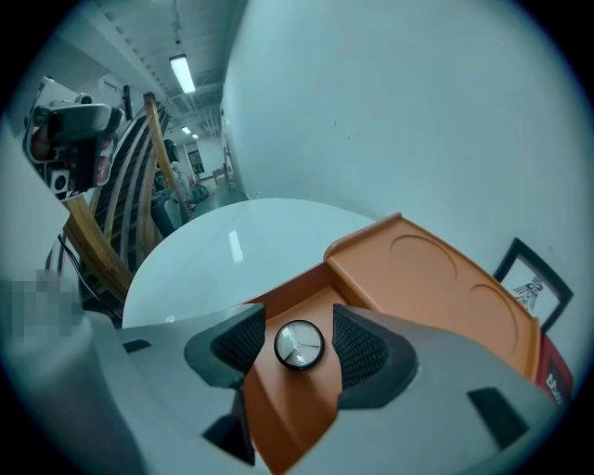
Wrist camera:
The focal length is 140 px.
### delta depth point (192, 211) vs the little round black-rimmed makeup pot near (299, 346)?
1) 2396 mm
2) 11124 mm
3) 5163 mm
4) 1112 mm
1) 2396 mm

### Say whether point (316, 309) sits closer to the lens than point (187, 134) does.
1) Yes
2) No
1) Yes

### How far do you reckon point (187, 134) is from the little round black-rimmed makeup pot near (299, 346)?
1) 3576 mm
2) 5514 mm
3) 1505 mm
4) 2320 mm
2) 5514 mm

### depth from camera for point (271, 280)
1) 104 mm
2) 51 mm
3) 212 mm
3) 212 mm

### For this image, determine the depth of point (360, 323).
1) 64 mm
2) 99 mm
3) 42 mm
1) 64 mm

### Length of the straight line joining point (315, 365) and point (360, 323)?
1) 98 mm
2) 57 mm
1) 98 mm

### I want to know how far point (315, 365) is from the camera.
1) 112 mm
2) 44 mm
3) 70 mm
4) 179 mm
1) 112 mm

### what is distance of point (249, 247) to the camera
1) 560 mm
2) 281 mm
2) 281 mm

